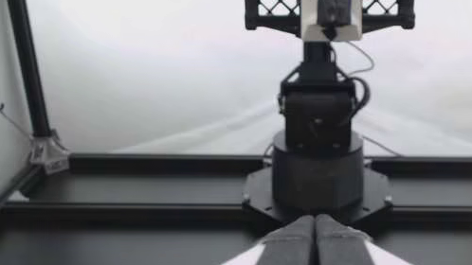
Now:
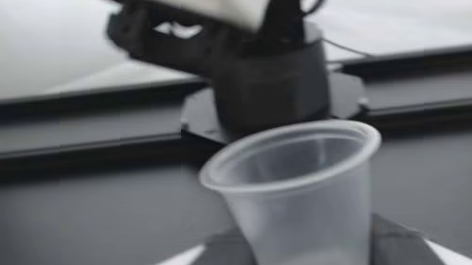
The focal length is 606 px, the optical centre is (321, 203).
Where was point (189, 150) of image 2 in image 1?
[247, 220]
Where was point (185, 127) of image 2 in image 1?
[247, 201]
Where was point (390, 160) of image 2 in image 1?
[406, 249]
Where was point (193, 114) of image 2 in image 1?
[254, 190]
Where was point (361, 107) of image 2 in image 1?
[386, 203]
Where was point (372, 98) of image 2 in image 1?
[395, 195]
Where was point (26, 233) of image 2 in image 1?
out of view
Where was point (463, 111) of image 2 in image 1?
[466, 215]
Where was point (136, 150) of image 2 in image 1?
[206, 215]
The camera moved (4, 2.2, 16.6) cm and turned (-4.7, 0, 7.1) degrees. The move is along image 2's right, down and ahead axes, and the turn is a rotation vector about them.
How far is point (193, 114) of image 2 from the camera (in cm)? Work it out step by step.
Same point in image 1: (254, 190)
Lens distortion: small
Without the rotation = (254, 190) rotated by (4.7, 0, -7.1) degrees = (250, 149)
Parallax in x = 250 - 193 = 57 px
Pixels from centre = 250 - 321 = -71 px
Depth = (focal length * move right - pixels from centre * move ahead) / parallax = (606 * 4 - (-71) * 16.6) / 57 = (2424 - (-1178.6)) / 57 = 3602.6 / 57 = 63.2 cm
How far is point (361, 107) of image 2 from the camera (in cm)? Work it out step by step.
Same point in image 1: (386, 203)
Lens distortion: small
Without the rotation = (386, 203) rotated by (4.7, 0, -7.1) degrees = (383, 145)
Parallax in y = 145 - 107 = 38 px
Pixels from centre = 145 - 203 = -58 px
Depth = (focal length * move down - pixels from centre * move ahead) / parallax = (606 * 2.2 - (-58) * 16.6) / 38 = (1333.2 - (-962.8)) / 38 = 2296 / 38 = 60.4 cm
